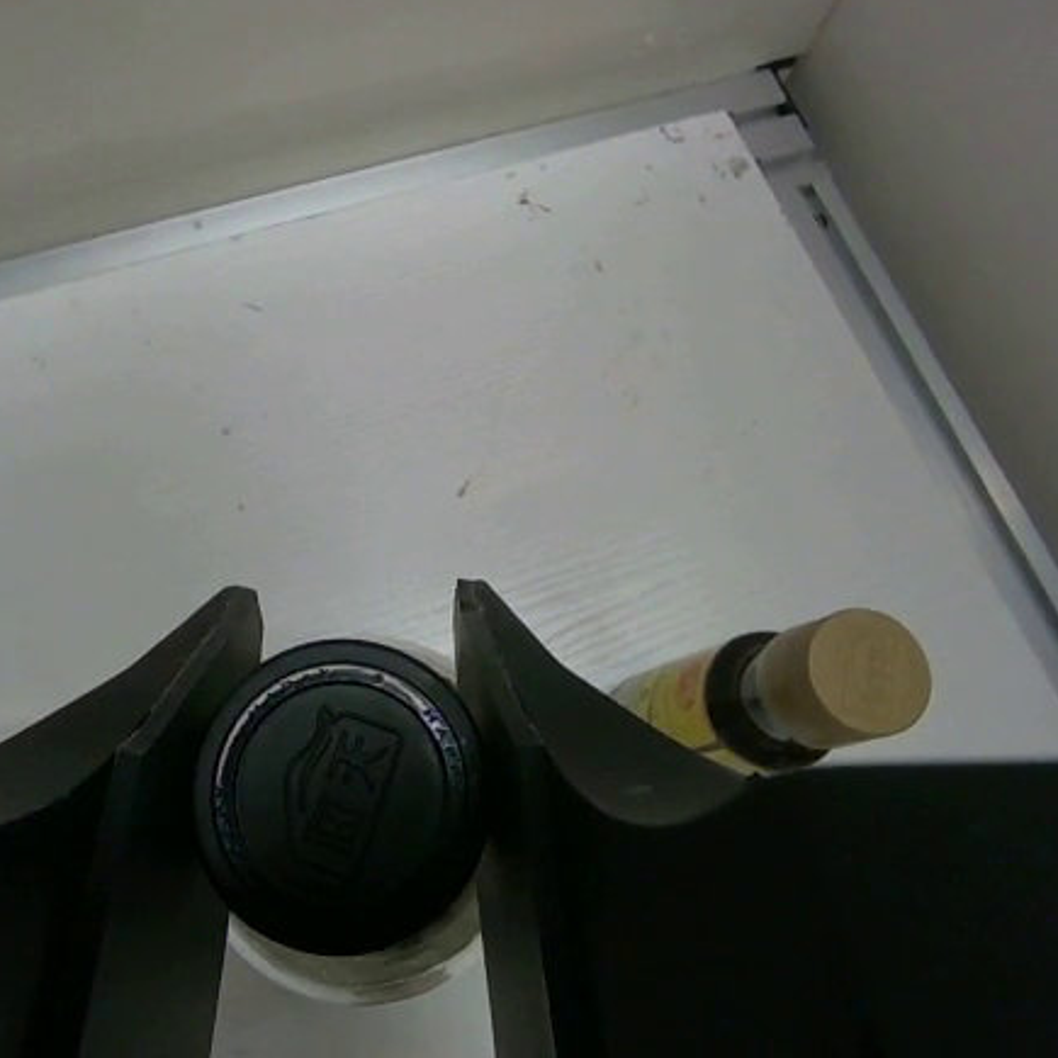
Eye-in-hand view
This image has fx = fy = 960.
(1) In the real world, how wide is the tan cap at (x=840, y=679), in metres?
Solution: Around 0.036 metres across.
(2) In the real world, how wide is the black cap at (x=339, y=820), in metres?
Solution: Around 0.028 metres across.
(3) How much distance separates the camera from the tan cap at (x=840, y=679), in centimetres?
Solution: Its depth is about 20.5 centimetres.
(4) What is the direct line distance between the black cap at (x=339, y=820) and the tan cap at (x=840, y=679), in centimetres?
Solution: They're about 15.2 centimetres apart.
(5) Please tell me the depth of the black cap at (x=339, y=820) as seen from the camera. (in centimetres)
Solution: Depth: 9.2 centimetres.
